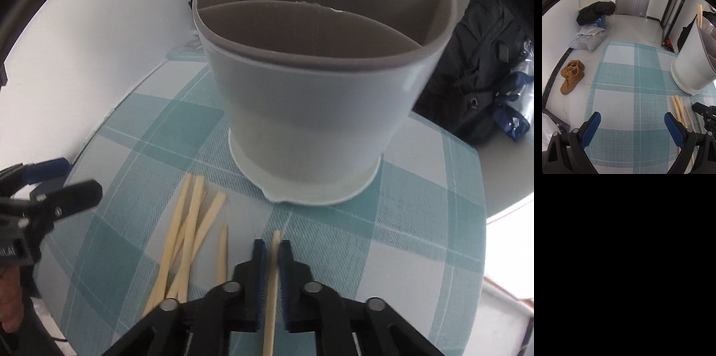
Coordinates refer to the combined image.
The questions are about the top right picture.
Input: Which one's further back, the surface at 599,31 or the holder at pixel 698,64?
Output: The surface at 599,31 is farther.
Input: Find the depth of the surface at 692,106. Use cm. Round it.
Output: Approximately 15 centimetres.
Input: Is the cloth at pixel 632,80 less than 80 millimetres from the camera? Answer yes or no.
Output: no
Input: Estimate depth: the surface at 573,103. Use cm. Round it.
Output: 53 centimetres, roughly.
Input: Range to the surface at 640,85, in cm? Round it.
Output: 17 centimetres from the camera.
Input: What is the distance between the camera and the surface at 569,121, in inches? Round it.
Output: Around 18 inches.
